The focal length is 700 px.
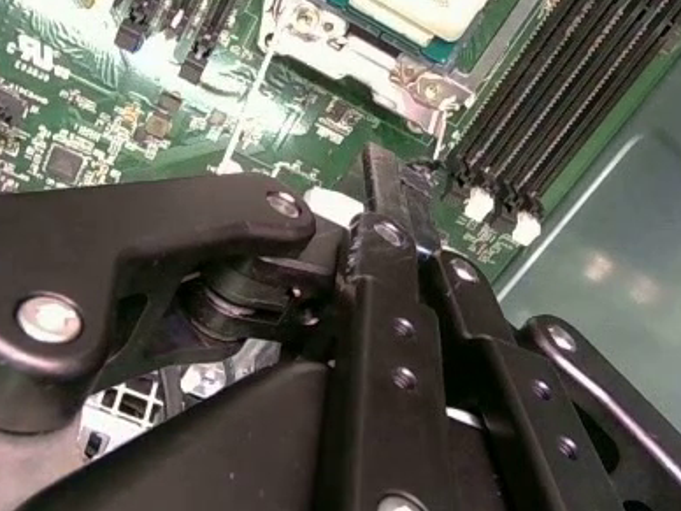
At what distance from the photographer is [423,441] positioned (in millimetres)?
76

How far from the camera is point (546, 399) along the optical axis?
95 millimetres

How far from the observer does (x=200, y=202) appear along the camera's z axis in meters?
0.102

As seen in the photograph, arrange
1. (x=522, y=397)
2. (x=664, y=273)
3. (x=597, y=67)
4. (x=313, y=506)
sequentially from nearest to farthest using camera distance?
1. (x=313, y=506)
2. (x=522, y=397)
3. (x=664, y=273)
4. (x=597, y=67)

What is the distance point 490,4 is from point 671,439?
15.0cm

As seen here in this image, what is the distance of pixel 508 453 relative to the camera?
0.087 meters

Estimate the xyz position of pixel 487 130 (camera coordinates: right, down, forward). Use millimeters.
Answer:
(49, -42, 234)

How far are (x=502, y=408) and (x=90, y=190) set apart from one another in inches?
2.41

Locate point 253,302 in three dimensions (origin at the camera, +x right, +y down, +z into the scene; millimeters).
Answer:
(-14, 7, 110)

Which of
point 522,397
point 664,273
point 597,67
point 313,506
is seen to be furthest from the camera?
point 597,67

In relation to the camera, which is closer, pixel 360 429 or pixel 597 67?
pixel 360 429

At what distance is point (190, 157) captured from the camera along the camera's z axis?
0.787ft

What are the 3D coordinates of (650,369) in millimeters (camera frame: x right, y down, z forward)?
(83, 31, 188)

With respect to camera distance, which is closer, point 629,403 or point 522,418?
point 522,418

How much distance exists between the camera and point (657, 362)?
0.188 meters

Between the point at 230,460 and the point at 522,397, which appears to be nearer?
the point at 230,460

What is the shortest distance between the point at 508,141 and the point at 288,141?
7.5 cm

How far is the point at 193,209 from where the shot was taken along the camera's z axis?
0.099 meters

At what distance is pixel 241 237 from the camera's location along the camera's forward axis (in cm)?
10.2

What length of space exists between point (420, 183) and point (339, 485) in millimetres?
100

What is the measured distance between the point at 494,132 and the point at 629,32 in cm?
5.2

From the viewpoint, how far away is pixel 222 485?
0.218 ft

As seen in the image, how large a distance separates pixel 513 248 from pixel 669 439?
0.538ft
